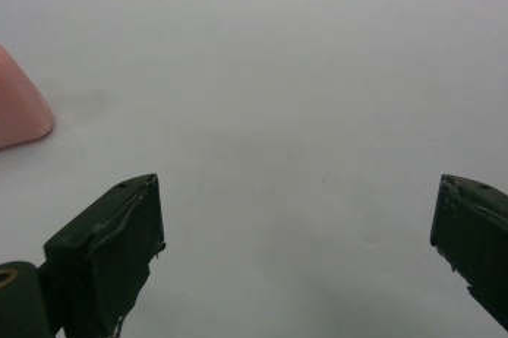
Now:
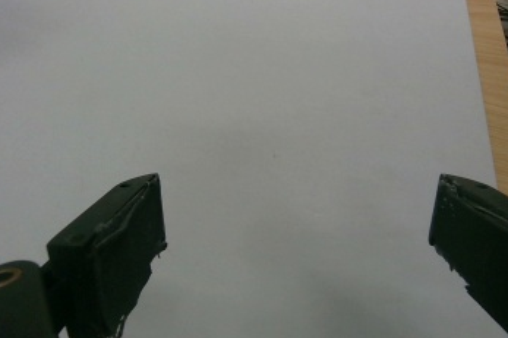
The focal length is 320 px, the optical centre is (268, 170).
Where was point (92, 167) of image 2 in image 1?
hidden
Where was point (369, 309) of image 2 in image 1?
out of view
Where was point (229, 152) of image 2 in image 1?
[277, 176]
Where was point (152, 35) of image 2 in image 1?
[200, 54]
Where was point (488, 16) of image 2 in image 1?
out of view
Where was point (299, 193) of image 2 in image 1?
[349, 222]
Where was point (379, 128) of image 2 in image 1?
[431, 154]
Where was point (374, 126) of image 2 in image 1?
[425, 153]
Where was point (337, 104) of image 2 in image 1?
[386, 129]
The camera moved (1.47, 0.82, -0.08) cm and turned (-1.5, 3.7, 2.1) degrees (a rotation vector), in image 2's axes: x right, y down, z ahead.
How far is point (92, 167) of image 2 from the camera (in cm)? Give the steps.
Match in image 1: hidden, so can't triangulate
Depth ~ 16.3 cm
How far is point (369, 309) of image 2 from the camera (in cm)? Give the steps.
Match in image 1: out of view, so can't triangulate
Depth ~ 12.9 cm
